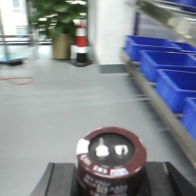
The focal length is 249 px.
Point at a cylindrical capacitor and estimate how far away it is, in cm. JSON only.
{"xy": [110, 177], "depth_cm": 10.9}
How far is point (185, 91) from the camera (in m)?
1.49
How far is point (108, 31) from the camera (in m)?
2.62
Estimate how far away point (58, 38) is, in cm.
304.2
